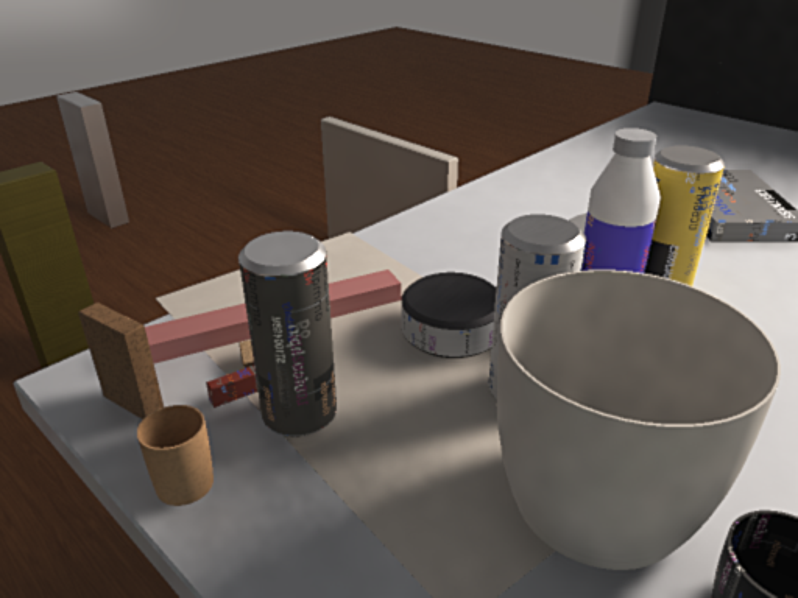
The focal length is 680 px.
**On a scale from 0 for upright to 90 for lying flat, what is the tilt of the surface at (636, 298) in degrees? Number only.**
1

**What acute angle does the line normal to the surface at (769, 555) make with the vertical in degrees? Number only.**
85

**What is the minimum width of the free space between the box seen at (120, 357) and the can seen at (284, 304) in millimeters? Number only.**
71

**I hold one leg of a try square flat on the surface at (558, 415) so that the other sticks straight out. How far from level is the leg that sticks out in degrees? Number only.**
0

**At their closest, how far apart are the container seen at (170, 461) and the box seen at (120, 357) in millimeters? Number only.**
50

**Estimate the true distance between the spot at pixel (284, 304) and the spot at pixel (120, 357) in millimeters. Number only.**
134

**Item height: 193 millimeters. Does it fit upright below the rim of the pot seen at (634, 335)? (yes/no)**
no

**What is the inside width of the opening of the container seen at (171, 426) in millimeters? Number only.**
36

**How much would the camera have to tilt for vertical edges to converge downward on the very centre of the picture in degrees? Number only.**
58

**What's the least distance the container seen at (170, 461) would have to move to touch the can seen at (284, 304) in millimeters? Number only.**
46

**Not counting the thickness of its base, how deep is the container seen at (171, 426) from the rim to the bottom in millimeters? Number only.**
45

